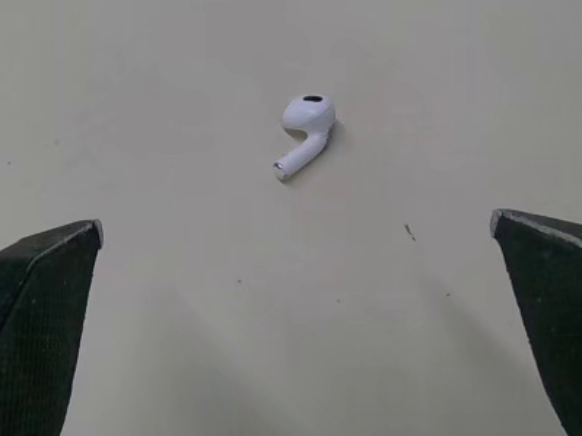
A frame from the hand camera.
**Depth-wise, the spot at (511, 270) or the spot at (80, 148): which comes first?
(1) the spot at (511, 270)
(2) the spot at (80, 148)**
1

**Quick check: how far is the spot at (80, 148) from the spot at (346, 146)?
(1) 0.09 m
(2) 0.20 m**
1

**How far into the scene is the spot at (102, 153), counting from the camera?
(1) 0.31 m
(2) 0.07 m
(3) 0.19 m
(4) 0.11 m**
3

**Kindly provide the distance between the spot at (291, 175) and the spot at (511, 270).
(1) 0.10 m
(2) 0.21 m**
1

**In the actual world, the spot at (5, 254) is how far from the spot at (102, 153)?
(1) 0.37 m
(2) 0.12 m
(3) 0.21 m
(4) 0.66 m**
2

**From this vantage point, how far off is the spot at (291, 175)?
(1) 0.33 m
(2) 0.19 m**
2

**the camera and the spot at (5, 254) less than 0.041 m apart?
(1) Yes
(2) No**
2

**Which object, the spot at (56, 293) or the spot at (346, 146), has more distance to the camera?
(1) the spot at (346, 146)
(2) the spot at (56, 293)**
1

